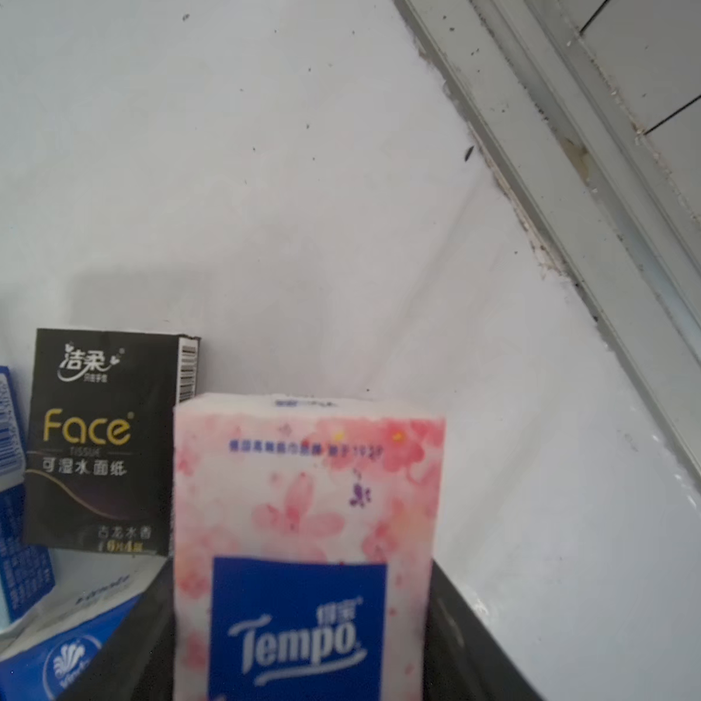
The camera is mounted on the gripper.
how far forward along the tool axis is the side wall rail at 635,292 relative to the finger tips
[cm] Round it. 7 cm or so.
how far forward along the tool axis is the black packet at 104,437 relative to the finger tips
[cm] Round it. 3 cm or so.
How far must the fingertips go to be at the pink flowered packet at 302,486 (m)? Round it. The pink flowered packet at 302,486 is 0.04 m away.
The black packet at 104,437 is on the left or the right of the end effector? My answer: left.
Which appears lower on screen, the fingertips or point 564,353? The fingertips are lower in the 2D image.
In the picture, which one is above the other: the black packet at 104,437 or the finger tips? The black packet at 104,437 appears above the finger tips in the picture.
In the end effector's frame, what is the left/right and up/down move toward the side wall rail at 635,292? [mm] Go 120 mm to the right and 42 mm up.
